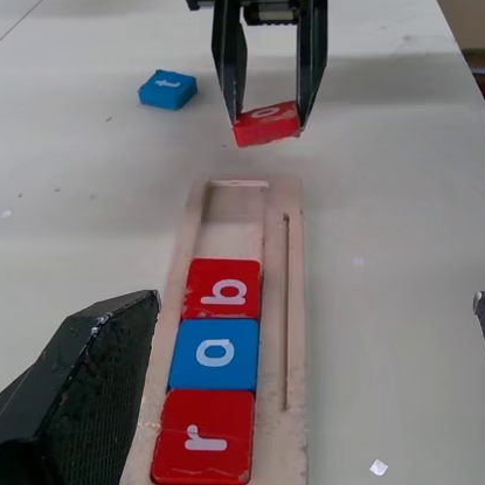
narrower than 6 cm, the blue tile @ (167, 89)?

yes

